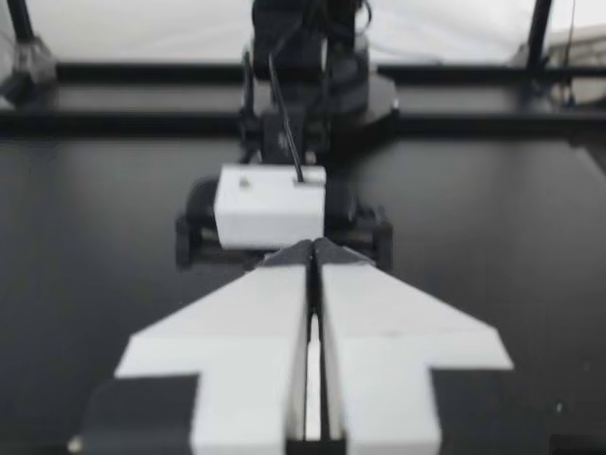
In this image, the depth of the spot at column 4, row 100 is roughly 805 mm.
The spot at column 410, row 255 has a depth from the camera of 547 mm.
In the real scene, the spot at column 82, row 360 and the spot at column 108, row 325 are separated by 37 mm, point to point.
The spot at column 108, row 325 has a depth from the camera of 477 mm.
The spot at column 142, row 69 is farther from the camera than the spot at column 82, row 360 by 436 mm.
